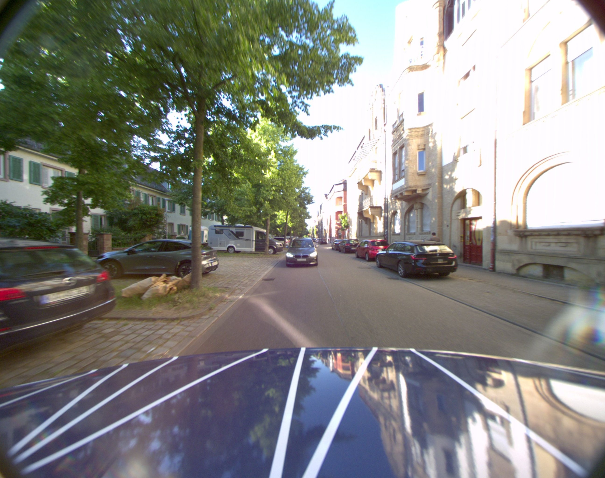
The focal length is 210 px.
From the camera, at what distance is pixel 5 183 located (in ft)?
37.8

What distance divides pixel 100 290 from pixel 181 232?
28155 mm

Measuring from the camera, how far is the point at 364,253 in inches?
584

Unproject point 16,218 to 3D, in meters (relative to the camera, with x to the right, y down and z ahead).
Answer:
(-13.54, -1.06, 10.01)

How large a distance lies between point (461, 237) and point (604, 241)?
17.8 ft

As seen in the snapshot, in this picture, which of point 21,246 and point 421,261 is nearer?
point 421,261

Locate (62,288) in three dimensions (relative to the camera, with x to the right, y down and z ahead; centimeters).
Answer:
(-314, 61, 277)

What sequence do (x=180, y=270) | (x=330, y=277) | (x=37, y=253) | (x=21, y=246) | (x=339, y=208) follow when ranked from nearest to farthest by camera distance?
(x=37, y=253) → (x=180, y=270) → (x=330, y=277) → (x=21, y=246) → (x=339, y=208)

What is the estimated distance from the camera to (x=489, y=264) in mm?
8864

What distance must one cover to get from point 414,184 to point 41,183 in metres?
22.8

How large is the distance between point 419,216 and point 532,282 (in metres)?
7.69

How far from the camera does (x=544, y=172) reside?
6954mm

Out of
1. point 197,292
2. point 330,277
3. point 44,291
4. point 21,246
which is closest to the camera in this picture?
point 44,291

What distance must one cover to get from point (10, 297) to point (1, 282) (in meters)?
0.31

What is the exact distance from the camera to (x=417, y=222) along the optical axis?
14.3 meters

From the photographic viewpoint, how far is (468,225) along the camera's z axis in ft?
35.2

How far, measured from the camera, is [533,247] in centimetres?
721

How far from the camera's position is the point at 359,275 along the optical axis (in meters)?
9.55

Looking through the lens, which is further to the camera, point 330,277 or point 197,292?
point 330,277

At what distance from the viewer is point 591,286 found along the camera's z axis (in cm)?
575

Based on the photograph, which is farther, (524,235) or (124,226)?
(124,226)

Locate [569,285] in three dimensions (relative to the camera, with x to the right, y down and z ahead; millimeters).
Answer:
(7786, 1294, 6215)

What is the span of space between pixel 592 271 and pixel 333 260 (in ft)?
36.7
